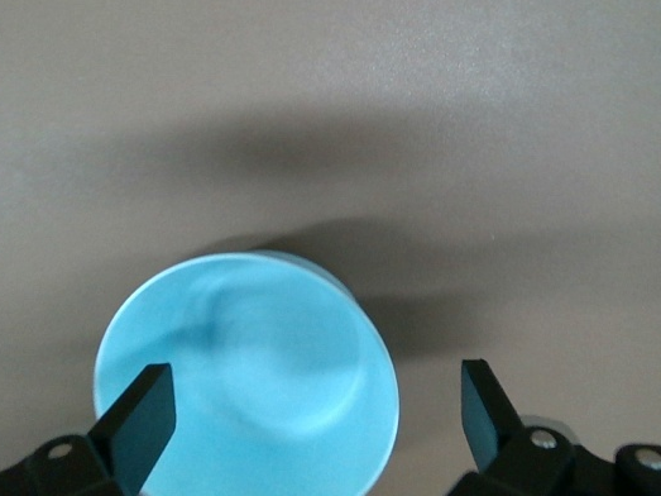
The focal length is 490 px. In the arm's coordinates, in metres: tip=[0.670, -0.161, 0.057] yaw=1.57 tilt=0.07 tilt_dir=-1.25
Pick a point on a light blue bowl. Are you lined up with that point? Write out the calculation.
Light blue bowl: pixel (285, 376)
Going straight down, the gripper lands at: (336, 302)
Error right in the image ≈ -0.026 m
Error up in the image ≈ -0.038 m
Image right, in the arm's axes = (cos(yaw), sin(yaw)) = (cos(1.57), sin(1.57)) = (0.001, 1.000)
Image up, in the arm's axes = (-sin(yaw), cos(yaw)) = (-1.000, 0.001)
Move = error right × image right + error up × image up = -0.026 × (0.001, 1.000) + (-0.038) × (-1.000, 0.001) = (0.038, -0.026) m
Goal = tip + move = (0.670, -0.161) + (0.038, -0.026) = (0.708, -0.187) m
Distance to move = √(0.038² + (-0.026)²) = 0.046 m
Lined up (within 0.02 m)? 0.046 ≥ 0.02, so no
